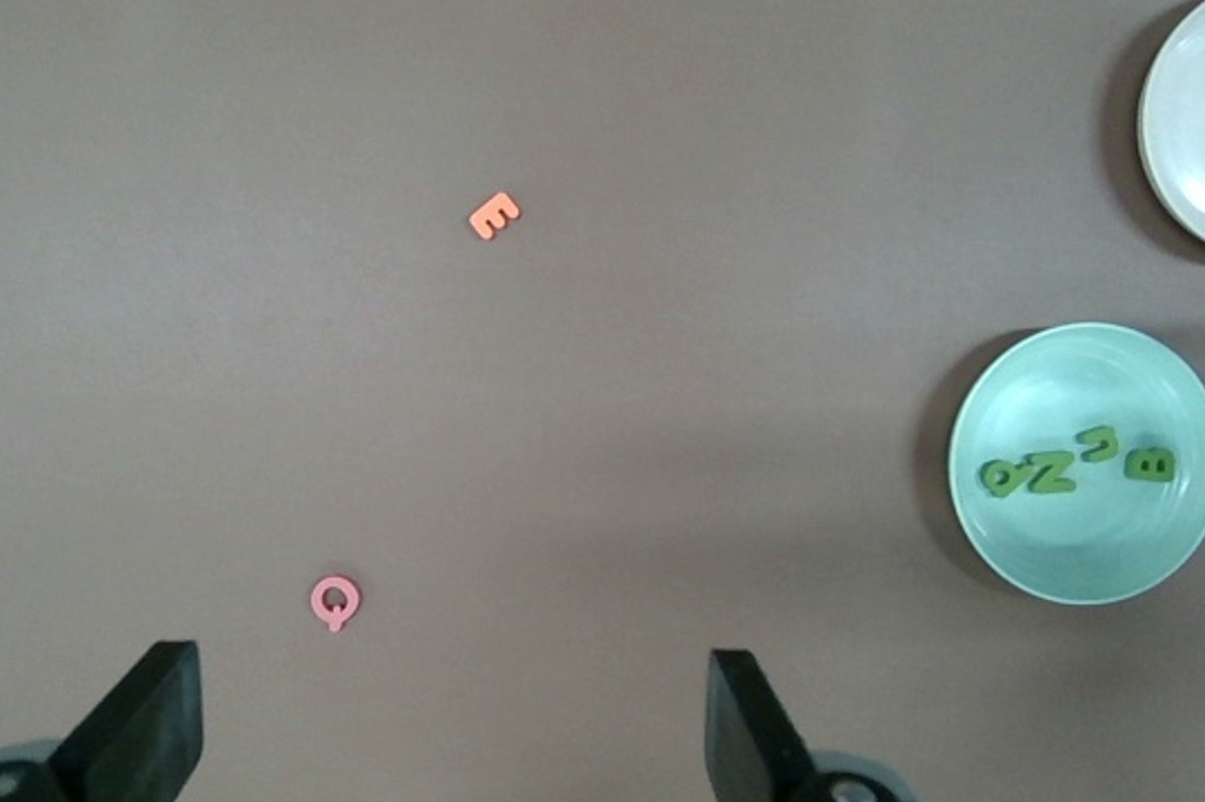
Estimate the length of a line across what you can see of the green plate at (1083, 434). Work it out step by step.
Physical span ≈ 19.7 cm
Edges: (1081, 325), (1081, 603)
Span in pixels = 603 - 325 = 278 px
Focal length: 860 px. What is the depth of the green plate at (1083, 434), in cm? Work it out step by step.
Distance from the camera = focal length * physical span / span in pixels = 860 * 19.7 / 278 = 60.9 cm
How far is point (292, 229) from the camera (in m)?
0.60
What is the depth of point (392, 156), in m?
0.60
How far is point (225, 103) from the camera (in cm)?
60.0
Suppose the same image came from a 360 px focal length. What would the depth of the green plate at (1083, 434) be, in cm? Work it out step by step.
Distance from the camera = focal length * physical span / span in pixels = 360 * 19.7 / 278 = 25.5 cm
